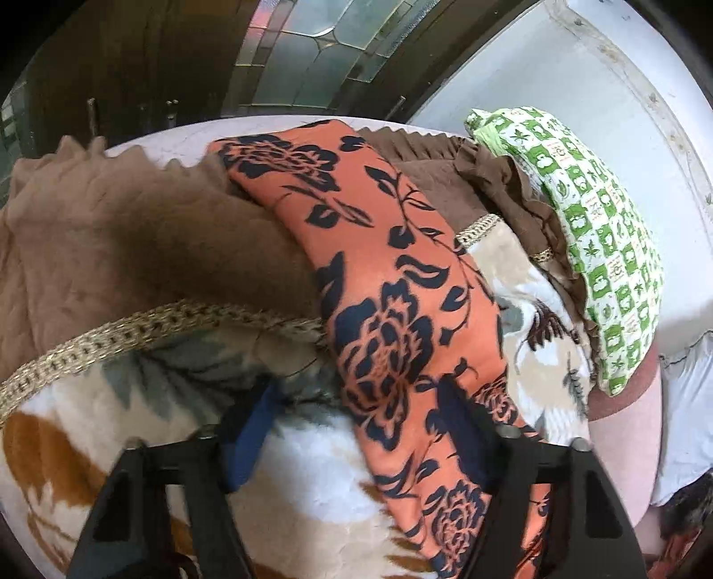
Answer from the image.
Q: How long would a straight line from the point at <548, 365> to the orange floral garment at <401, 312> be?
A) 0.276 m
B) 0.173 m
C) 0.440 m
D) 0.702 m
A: A)
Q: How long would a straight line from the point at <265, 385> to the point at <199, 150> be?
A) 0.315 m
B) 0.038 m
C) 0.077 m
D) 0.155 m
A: D)
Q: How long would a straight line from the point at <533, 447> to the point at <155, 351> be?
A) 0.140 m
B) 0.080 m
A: A)
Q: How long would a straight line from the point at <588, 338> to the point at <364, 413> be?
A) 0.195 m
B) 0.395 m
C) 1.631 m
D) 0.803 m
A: B)
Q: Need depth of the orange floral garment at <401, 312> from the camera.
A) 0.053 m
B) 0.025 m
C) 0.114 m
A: C)
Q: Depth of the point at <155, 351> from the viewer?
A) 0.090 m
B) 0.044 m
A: A)
